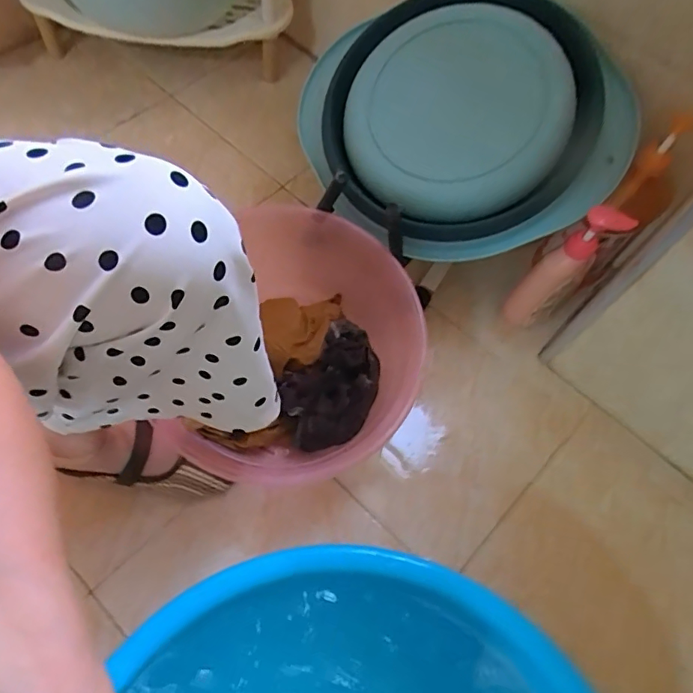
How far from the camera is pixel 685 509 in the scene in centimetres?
69.1

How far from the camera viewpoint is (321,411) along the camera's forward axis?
2.059ft

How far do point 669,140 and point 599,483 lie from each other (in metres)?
0.44

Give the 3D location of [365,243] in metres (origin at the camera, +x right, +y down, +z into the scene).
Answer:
(0.023, -0.134, 0.679)

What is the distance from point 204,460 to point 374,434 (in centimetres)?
19.1

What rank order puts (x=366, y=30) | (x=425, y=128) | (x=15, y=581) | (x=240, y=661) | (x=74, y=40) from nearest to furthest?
(x=15, y=581), (x=240, y=661), (x=425, y=128), (x=366, y=30), (x=74, y=40)

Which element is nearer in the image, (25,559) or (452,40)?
(25,559)

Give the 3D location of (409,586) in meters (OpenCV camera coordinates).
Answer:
(0.058, 0.222, 0.479)

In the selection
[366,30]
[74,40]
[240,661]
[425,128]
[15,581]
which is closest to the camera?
[15,581]

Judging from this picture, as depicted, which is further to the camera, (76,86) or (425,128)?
(76,86)

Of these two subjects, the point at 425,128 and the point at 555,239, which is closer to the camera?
the point at 425,128

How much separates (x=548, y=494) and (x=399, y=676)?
1.069ft

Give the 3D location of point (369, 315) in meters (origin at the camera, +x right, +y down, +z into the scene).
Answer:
(0.031, -0.042, 0.728)

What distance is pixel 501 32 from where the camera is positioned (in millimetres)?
646

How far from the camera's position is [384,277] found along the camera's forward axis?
2.241 ft

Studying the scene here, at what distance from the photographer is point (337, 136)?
725mm

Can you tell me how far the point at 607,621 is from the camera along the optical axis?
0.64 metres

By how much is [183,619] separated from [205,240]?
34.0 cm

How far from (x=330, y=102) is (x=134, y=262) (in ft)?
1.78

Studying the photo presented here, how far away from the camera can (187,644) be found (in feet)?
1.45

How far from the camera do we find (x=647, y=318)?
0.62m

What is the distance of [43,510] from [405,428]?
49.0 cm

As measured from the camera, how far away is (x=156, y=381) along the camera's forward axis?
17.30 inches
